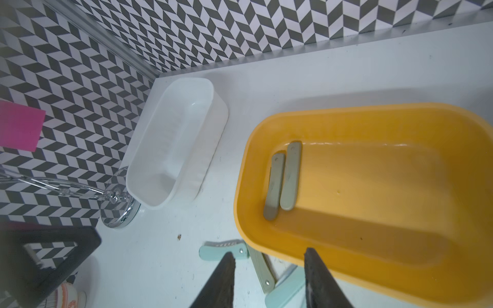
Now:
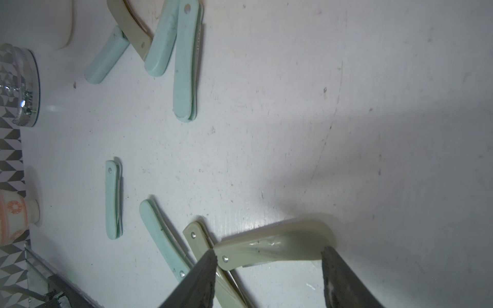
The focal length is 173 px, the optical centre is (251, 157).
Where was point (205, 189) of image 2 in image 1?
out of view
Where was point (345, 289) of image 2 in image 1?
on the gripper
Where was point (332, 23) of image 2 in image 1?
out of view
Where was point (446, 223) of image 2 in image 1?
out of view
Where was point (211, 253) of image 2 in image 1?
on the gripper
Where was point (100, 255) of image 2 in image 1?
out of view
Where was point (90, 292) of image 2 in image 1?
out of view
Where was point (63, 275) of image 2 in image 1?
out of view
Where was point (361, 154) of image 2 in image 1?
out of view
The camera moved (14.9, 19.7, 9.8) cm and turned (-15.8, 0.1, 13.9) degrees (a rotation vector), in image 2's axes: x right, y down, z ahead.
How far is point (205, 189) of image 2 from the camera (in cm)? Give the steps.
Same point in image 1: out of view, so can't triangulate
Depth ≈ 14.9 cm
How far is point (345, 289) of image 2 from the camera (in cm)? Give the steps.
Same point in image 1: it moves with the camera, so can't triangulate
Depth ≈ 6.7 cm
